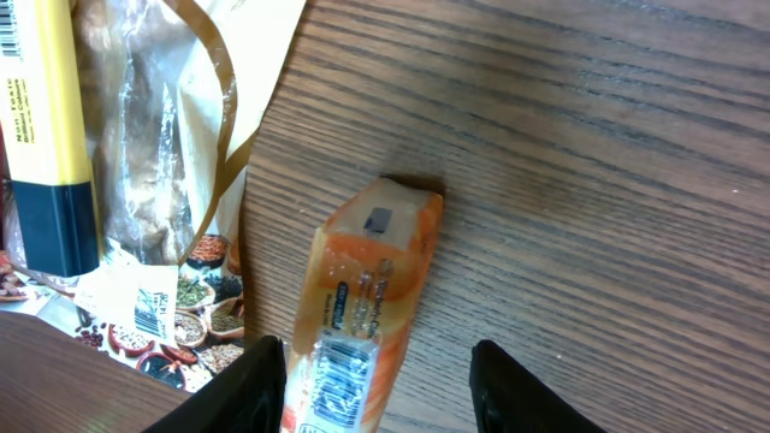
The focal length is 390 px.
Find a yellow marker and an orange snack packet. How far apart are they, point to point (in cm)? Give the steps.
Yellow marker: at (41, 112), depth: about 12.5 cm
Orange snack packet: at (378, 236), depth: about 9.0 cm
Offset in the image plane: about 11.6 cm
Depth offset = 12.5 - 9.0 = 3.5 cm
Distance = sqrt(offset in the image plane^2 + depth offset^2) = sqrt(11.6^2 + 3.5^2) = 12.1 cm
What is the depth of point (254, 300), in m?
0.17
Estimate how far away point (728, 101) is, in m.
0.10
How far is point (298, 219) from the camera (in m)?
0.15
